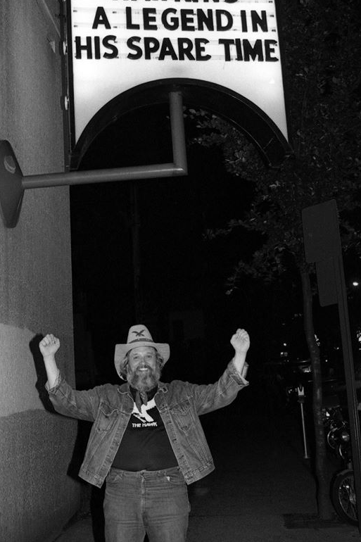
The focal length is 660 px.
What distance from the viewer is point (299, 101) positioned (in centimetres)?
744

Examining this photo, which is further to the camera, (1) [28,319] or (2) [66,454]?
(2) [66,454]

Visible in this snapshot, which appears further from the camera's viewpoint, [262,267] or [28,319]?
[262,267]

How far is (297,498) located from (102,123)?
212 inches

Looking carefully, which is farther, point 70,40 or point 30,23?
point 30,23

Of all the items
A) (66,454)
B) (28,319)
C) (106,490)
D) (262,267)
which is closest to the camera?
(106,490)

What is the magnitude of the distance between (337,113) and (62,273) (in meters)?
3.53

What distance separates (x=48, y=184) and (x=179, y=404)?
187 centimetres

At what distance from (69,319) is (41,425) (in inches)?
70.5

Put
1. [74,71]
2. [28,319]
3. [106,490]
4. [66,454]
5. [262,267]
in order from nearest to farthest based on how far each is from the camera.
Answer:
[106,490] → [74,71] → [28,319] → [66,454] → [262,267]

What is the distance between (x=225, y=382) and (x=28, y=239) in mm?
2881

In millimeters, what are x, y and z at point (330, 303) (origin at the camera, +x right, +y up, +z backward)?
(1356, -295, -5946)

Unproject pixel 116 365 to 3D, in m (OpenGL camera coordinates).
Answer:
(-0.40, -0.59, -4.09)

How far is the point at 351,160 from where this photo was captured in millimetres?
7516

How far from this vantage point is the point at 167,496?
3.65 m

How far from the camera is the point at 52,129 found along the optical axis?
699 centimetres

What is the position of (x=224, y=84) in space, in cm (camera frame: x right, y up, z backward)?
(34, 143, -500)

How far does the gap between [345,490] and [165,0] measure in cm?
488

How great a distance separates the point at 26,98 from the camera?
235 inches

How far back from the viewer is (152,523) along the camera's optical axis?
3.63 metres

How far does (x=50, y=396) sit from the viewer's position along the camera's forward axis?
3730 millimetres

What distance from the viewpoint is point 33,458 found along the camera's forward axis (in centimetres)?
569

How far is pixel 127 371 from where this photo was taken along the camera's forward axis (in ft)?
12.8
